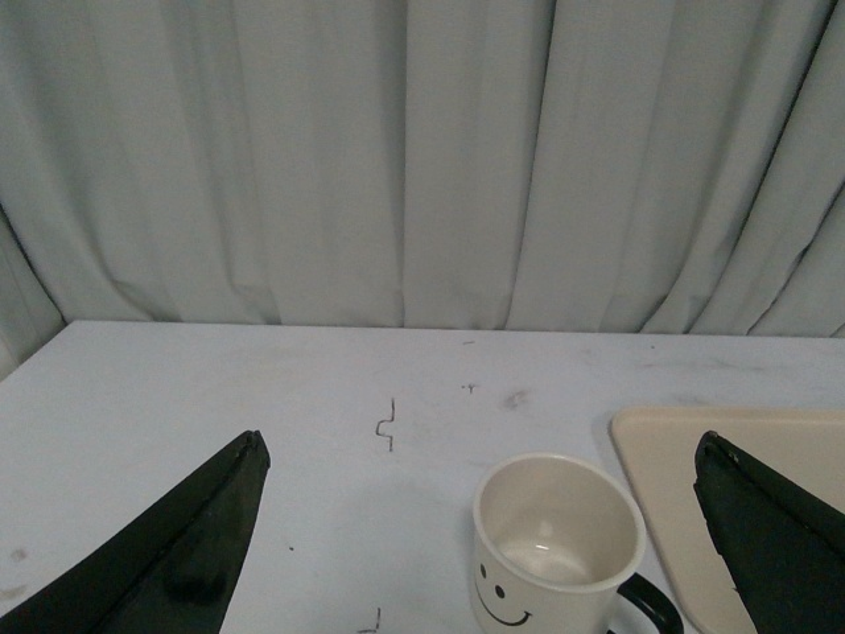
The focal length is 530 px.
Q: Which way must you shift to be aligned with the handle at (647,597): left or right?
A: right
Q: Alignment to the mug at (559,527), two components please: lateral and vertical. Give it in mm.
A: right by 88, then down by 239
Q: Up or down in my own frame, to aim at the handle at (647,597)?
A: down
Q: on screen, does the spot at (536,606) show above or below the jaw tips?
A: below
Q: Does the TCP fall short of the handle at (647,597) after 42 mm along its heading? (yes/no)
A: yes
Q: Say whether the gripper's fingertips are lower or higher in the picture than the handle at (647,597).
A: higher
